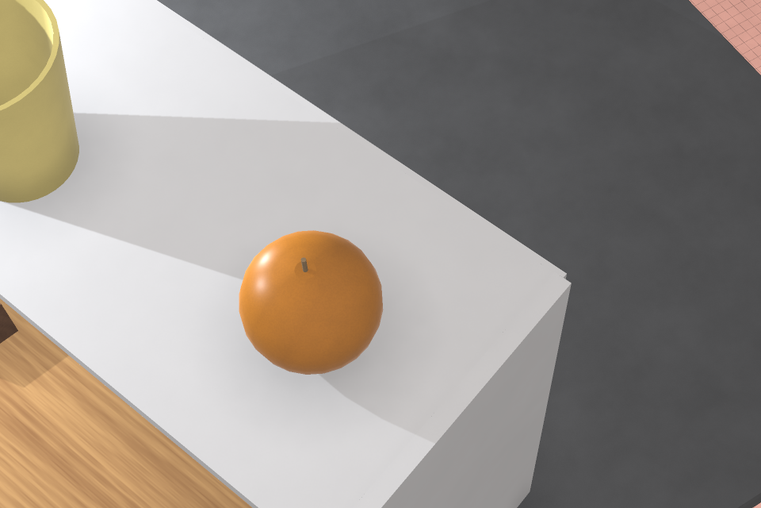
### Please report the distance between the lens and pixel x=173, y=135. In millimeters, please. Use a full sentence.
The depth at pixel x=173, y=135 is 741 millimetres.

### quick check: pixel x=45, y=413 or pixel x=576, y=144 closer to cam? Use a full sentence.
Looking at pixel x=45, y=413 and pixel x=576, y=144, the camera sits closer to pixel x=45, y=413.

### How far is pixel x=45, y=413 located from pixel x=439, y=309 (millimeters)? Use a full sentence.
Taking depth into account, pixel x=45, y=413 and pixel x=439, y=309 are 304 millimetres apart.

